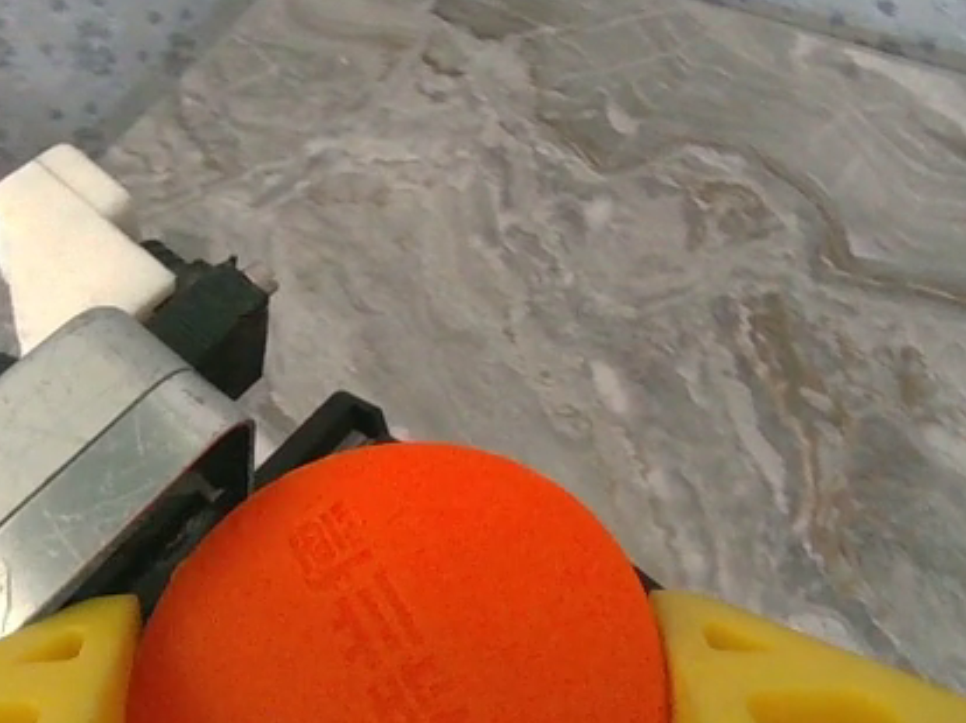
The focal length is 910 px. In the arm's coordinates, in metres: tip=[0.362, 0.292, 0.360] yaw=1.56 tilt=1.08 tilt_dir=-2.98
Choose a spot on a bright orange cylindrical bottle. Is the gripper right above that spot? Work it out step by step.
Bright orange cylindrical bottle: at (381, 598)
Where the gripper would land: (391, 651)
Offset right in the picture ≈ 0.004 m
Offset up in the picture ≈ 0.001 m
Picture right, in the arm's axes = (cos(yaw), sin(yaw)) = (cos(1.56), sin(1.56)) = (0.011, 1.000)
Picture up, in the arm's axes = (-sin(yaw), cos(yaw)) = (-1.000, 0.011)
Move = offset right · picture right + offset up · picture up = 0.004 · (0.011, 1.000) + 0.001 · (-1.000, 0.011) = (-0.001, 0.004) m
Goal = tip + move = (0.362, 0.292) + (-0.001, 0.004) = (0.361, 0.296) m
Distance to move = √((-0.001)² + 0.004²) = 0.004 m
Lined up (within 0.02 m)? 0.004 < 0.02, so yes
